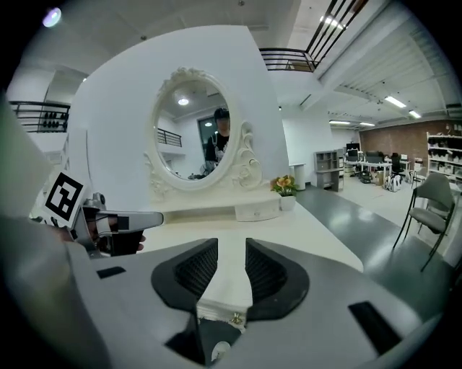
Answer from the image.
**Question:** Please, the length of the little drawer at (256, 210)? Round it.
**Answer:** 17 centimetres.

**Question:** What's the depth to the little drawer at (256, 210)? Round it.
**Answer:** 39 centimetres.

